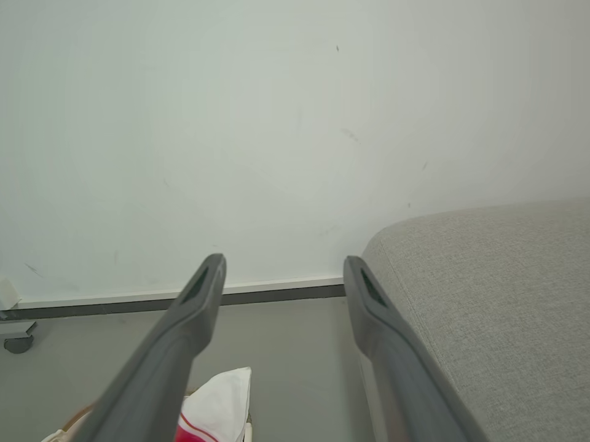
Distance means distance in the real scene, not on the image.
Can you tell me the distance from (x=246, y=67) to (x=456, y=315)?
561 millimetres

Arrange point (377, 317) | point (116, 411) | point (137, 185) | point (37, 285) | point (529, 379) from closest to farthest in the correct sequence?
point (116, 411), point (377, 317), point (529, 379), point (137, 185), point (37, 285)

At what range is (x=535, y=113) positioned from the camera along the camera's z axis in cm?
62.3

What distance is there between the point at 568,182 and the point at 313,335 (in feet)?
2.25

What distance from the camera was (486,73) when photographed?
596 millimetres

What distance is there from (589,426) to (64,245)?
3.307 feet

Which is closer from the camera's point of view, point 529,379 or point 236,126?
point 529,379

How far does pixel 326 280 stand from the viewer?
795mm

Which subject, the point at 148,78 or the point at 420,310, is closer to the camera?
the point at 420,310

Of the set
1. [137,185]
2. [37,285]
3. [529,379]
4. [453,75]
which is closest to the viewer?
[529,379]

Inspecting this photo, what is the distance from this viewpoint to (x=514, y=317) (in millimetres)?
260

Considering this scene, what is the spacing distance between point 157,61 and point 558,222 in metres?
0.71

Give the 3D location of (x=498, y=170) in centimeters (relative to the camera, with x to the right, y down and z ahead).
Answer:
(44.9, -11.1, 67.6)

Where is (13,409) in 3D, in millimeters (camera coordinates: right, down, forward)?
(-631, 420, 591)

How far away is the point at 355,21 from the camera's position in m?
0.57

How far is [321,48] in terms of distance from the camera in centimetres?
58.5

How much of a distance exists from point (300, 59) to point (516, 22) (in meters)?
0.40

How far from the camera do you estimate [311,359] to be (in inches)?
25.67

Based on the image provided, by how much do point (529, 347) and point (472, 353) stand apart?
4.2 cm

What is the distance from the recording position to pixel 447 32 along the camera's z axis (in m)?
0.57

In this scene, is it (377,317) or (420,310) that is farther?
(420,310)

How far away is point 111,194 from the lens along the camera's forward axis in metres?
0.71

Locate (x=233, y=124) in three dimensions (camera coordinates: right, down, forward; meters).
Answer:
(-0.132, -0.202, 0.645)
